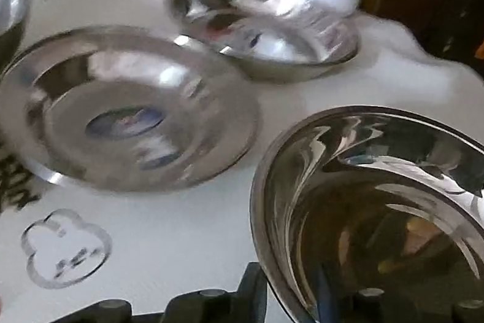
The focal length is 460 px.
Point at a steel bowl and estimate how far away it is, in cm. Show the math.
Location: (281, 35)
Edge pixels: (169, 10), (356, 53)
Apparent size = √((356 − 169)² + (53 − 10)²) = 192 px
Actual size ≈ 15.2 cm
Distance = focal length × actual size / apparent size = 460 × 15.2 / 192 = 36.4 cm
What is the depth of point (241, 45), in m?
0.361
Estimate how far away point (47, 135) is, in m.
0.233
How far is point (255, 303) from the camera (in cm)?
10.5
